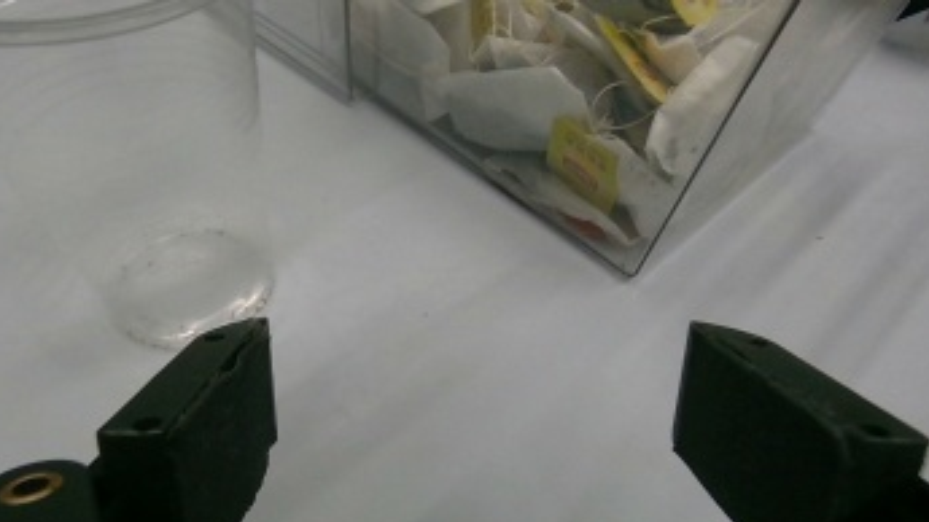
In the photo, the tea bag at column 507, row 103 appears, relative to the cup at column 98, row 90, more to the right.
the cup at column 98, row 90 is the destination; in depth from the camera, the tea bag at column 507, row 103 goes closer
